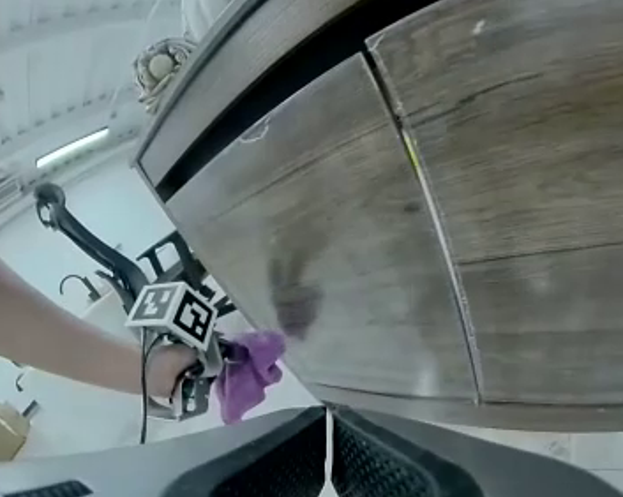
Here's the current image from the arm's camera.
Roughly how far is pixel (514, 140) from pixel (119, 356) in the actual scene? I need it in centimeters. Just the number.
41.3
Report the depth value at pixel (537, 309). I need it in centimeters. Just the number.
20.2
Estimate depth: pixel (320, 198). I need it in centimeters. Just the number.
26.3
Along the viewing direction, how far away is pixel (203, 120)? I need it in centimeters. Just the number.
27.4
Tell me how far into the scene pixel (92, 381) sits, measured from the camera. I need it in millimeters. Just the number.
226
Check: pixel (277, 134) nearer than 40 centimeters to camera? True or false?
True.
